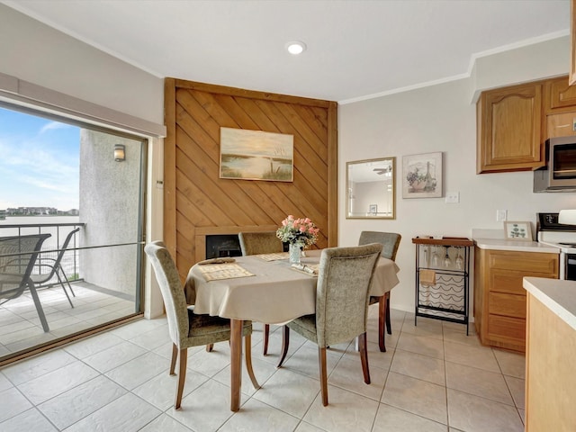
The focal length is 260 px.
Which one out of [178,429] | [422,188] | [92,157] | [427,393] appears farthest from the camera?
[422,188]

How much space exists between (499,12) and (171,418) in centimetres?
362

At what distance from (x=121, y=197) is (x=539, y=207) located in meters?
4.36

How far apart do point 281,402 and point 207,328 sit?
658 millimetres

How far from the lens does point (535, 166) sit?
7.80ft

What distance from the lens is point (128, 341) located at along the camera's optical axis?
2393mm

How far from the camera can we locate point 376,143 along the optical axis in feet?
11.1

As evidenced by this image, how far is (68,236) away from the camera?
7.90 ft

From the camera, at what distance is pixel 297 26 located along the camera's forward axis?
215 cm

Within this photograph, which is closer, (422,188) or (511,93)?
(511,93)

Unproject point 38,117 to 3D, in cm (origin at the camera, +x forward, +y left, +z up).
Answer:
(215, 210, 83)

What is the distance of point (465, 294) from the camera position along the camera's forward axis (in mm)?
2633

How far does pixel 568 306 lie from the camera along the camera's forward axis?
796mm

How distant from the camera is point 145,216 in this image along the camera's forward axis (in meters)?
2.94

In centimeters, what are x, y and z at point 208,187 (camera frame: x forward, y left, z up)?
(321, 100, 36)

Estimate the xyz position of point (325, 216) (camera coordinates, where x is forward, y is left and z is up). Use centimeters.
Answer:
(364, -53, -1)

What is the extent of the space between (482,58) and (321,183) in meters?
2.10

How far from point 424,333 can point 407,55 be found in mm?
2769

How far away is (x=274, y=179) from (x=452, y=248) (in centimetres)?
227

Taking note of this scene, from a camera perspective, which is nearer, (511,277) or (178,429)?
(178,429)

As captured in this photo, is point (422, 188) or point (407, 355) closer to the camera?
point (407, 355)

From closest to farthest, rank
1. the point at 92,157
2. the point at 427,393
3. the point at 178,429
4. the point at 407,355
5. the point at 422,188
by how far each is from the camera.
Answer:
the point at 178,429 < the point at 427,393 < the point at 407,355 < the point at 92,157 < the point at 422,188

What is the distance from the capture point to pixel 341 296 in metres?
1.61
